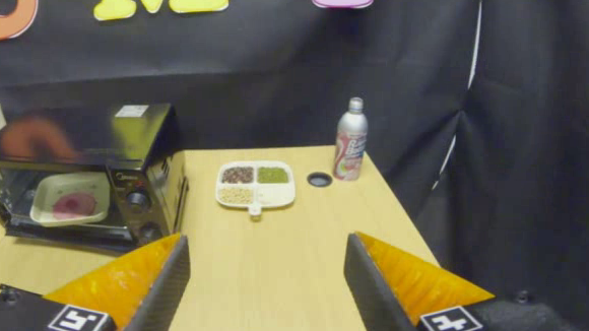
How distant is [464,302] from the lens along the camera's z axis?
0.09 metres

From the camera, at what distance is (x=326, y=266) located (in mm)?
482

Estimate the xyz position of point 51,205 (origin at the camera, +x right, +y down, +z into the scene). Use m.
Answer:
(-0.402, 0.097, 0.432)

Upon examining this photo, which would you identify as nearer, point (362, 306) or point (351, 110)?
point (362, 306)

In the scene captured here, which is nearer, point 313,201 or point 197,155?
point 313,201

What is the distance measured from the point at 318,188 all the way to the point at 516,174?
0.54m

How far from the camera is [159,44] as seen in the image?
68.0 cm

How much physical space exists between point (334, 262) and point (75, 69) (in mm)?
783

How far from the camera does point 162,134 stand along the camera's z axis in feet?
1.56

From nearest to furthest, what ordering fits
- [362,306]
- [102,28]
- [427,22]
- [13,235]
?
[362,306]
[13,235]
[102,28]
[427,22]

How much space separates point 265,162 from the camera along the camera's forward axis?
2.379ft

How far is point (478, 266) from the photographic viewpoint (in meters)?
0.86

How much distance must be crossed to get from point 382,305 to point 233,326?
1.155 ft

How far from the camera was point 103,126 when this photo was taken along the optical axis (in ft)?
1.50

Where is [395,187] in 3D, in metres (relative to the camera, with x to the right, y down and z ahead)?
(0.337, 0.091, 1.049)

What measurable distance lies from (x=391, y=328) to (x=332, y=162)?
680mm

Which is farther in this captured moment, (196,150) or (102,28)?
(196,150)

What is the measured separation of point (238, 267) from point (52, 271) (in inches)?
12.40

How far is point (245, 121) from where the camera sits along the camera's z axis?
826mm

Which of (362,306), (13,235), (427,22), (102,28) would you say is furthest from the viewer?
(427,22)

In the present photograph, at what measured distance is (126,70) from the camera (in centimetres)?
69.8

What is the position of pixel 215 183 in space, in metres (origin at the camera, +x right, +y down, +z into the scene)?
(-0.164, 0.045, 0.672)

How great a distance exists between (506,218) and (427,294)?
86.3 cm
